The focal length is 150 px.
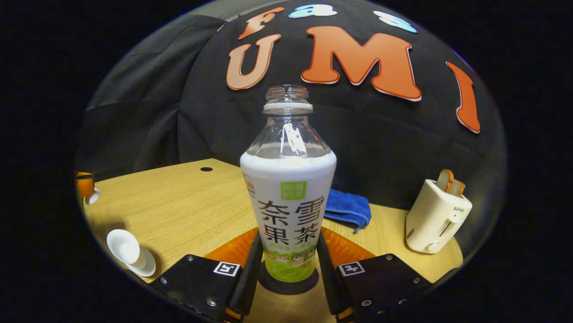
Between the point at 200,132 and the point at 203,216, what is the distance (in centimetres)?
51.9

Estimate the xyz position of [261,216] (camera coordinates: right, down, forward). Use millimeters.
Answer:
(-15, 37, 79)

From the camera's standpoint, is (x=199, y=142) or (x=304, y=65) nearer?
(x=304, y=65)

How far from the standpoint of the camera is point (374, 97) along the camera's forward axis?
24.5 centimetres

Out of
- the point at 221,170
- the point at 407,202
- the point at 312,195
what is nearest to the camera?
the point at 312,195

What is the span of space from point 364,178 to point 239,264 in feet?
1.08

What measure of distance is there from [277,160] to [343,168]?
30.4cm

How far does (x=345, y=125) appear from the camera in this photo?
29.9 centimetres

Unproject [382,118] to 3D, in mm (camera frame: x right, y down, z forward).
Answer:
(208, -109, 251)

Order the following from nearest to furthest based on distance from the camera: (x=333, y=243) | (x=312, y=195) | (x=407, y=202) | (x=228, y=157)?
(x=312, y=195) < (x=333, y=243) < (x=407, y=202) < (x=228, y=157)

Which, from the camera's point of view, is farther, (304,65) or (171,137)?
(171,137)

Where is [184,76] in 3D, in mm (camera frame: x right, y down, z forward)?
(-531, -511, 482)

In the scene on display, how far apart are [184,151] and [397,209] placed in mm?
945

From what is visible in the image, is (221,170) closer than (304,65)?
No

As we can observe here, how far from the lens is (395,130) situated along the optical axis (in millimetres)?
244

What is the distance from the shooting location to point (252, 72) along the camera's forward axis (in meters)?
0.38

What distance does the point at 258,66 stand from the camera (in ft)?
1.20

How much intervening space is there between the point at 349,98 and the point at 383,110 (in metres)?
0.08

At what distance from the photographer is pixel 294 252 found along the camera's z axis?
86 millimetres

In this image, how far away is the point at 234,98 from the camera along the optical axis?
0.44 metres

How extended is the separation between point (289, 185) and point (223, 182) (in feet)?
1.17

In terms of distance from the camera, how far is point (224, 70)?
442 mm

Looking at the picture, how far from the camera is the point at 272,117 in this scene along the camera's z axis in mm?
77
